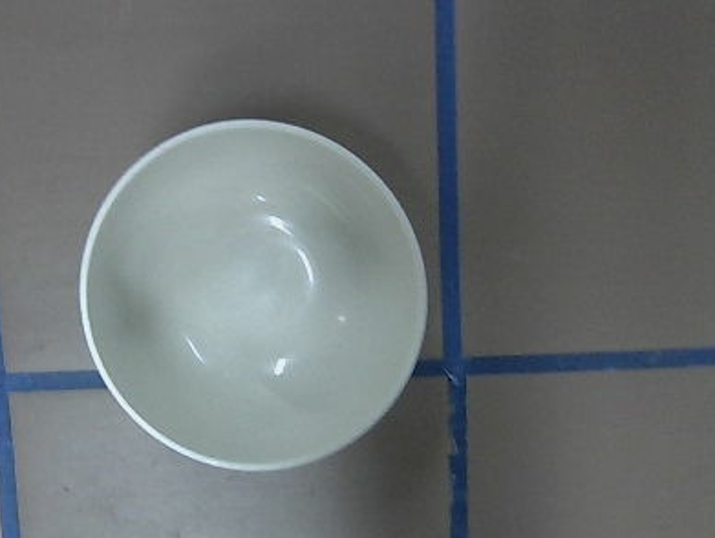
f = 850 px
Q: Is the spot at pixel (x=214, y=127) nearer to the camera than the spot at pixel (x=167, y=304), or the other way round?
(A) the spot at pixel (x=167, y=304)
(B) the spot at pixel (x=214, y=127)
A: B
Q: How much is the distance from the spot at pixel (x=214, y=127) to the spot at pixel (x=650, y=222)?
(A) 71.6cm
(B) 126.5cm
(C) 40.5cm
(D) 23.0cm
A: D
Q: the spot at pixel (x=578, y=335) vs the spot at pixel (x=399, y=262), which is further away
(A) the spot at pixel (x=578, y=335)
(B) the spot at pixel (x=399, y=262)
A: A
Q: So how far away from us is the spot at pixel (x=366, y=515) in this picture?
(A) 80.9cm
(B) 25.0cm
(C) 45.0cm
A: C
Q: Depth of the spot at pixel (x=650, y=222) from the viewer?
(A) 21.3cm
(B) 10.1cm
(C) 44.8cm
(D) 4.8cm
A: C
Q: Say the depth of the spot at pixel (x=21, y=535).
(A) 24.2cm
(B) 43.5cm
A: B
Q: Distance between the spot at pixel (x=366, y=515) and the spot at pixel (x=21, y=535) please
(A) 76.7cm
(B) 18.6cm
(C) 9.2cm
(D) 37.8cm
A: B
